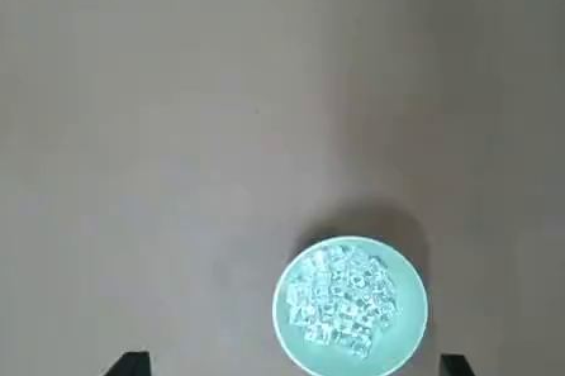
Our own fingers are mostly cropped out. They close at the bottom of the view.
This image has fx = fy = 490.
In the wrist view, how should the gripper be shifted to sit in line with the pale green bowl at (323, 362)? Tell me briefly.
About 0.3 cm right and 13.4 cm down.
